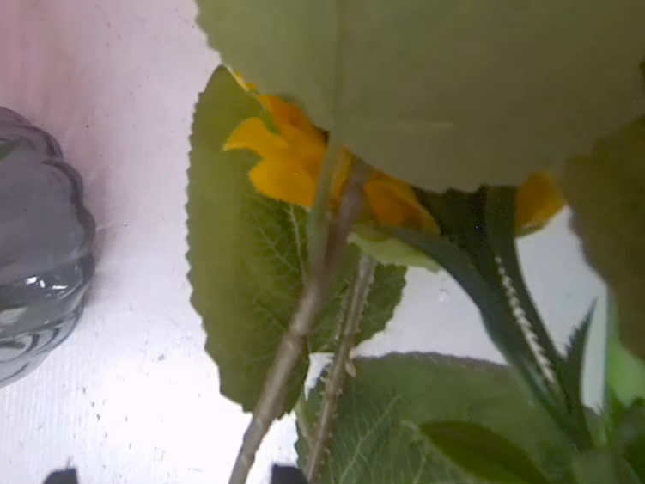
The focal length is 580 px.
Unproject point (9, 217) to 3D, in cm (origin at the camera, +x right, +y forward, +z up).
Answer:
(-10.3, 17.3, 0.7)

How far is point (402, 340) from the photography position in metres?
0.19

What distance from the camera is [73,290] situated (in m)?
0.20

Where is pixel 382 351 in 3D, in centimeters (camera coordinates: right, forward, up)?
(1.6, 19.4, -3.1)

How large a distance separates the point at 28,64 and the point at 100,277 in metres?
0.09

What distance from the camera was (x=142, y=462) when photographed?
0.762 feet

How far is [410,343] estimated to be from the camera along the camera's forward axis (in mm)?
191

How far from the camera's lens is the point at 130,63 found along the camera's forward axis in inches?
7.76

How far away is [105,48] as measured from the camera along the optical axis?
19.9cm

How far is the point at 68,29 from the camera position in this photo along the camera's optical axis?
0.20 m

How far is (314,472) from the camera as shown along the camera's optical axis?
191 mm

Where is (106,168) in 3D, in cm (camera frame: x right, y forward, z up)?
(-8.3, 20.9, 2.6)

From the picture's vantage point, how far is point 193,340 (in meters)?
0.21

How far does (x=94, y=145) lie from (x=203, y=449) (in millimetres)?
115
